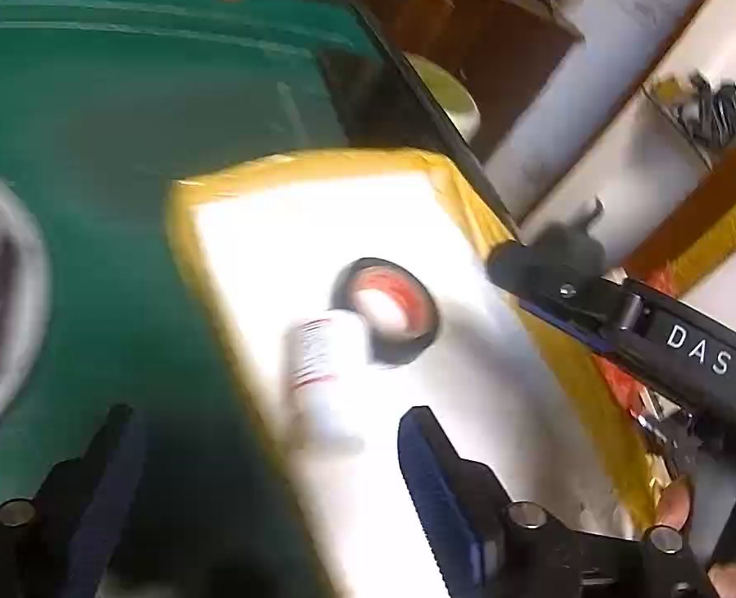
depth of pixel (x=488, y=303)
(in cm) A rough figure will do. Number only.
32
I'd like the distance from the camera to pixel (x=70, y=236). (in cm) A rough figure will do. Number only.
22
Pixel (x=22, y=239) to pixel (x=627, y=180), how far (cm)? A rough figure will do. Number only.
139
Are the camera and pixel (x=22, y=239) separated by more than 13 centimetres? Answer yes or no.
Yes.
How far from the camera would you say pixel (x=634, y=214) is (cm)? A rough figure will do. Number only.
124
